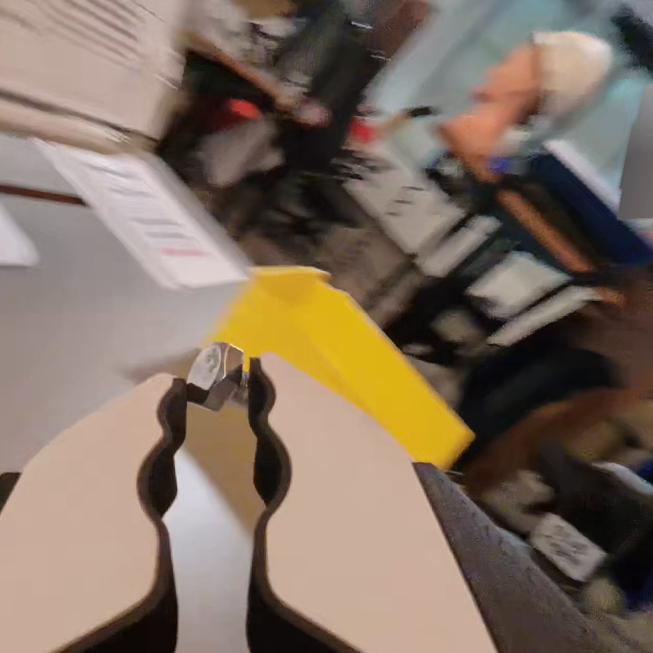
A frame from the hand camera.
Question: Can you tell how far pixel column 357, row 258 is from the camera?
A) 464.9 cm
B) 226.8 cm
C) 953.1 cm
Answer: A

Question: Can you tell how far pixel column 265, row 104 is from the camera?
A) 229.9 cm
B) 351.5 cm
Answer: B

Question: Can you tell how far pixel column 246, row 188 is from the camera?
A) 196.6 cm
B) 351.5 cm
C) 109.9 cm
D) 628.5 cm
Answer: B

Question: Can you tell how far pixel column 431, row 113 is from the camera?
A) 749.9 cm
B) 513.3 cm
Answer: B

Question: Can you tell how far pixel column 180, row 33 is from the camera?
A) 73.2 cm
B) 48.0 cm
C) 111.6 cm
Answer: B

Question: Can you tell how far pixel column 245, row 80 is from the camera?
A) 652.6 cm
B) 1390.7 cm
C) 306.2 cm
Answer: C

